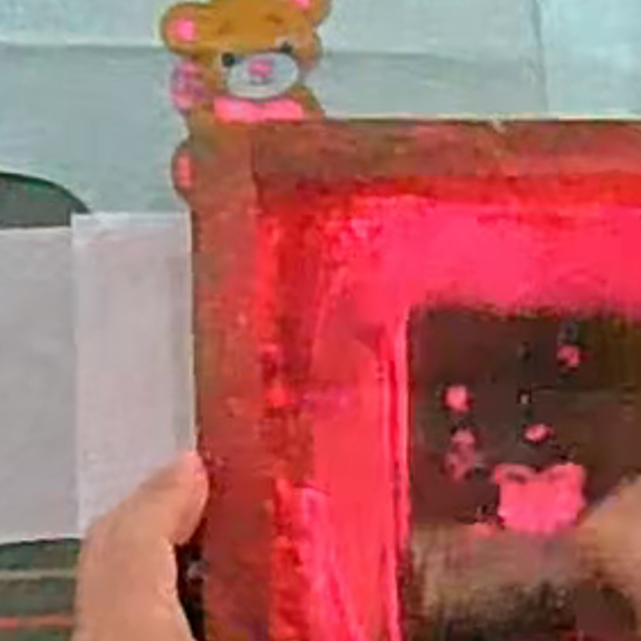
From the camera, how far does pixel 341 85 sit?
23.14 inches

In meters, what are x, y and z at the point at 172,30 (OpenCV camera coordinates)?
(-0.054, -0.106, 0.584)

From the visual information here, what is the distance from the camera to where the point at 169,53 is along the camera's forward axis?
582 millimetres

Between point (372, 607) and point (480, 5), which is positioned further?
point (480, 5)

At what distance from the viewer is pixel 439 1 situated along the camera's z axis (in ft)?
1.95

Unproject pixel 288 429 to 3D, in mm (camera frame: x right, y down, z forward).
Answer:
(-11, 39, 549)

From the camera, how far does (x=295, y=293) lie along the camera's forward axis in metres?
0.55

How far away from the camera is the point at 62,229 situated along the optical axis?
0.57 metres

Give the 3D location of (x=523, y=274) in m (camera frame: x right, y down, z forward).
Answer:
(0.073, -0.016, 0.563)

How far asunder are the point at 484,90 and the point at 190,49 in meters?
0.11

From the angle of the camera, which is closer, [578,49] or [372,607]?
[372,607]

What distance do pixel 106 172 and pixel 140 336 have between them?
0.06m

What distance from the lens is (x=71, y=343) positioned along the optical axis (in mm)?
560

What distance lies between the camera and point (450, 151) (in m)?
0.55

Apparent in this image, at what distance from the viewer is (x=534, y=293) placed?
0.56m

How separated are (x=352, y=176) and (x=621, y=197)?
0.318 ft

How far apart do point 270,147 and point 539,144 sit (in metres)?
0.10

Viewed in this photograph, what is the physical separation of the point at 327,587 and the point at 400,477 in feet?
0.15

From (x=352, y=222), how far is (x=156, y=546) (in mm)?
141

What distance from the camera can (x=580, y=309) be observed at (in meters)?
0.57
